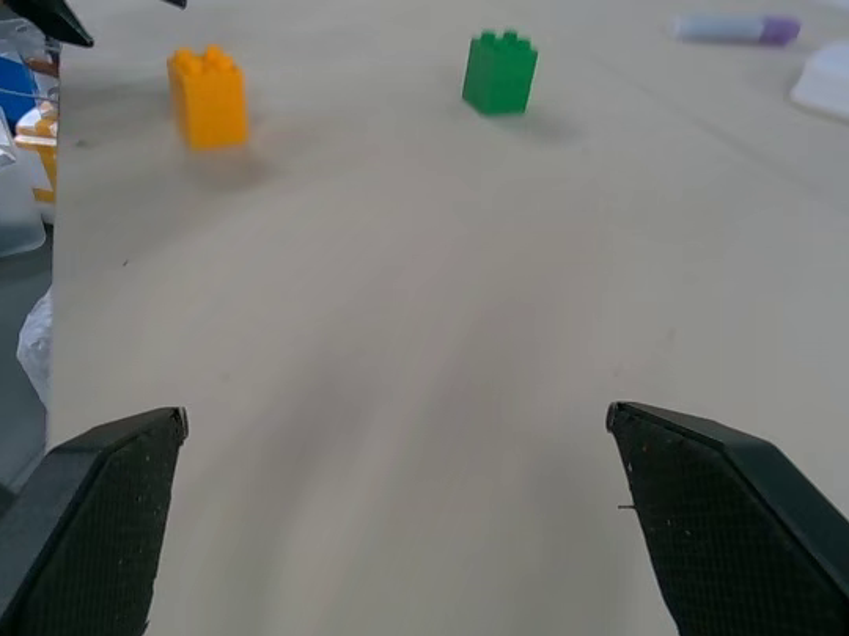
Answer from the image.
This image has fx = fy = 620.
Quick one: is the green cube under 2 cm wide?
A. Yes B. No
B. No
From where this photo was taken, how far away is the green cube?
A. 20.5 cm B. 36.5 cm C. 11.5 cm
B. 36.5 cm
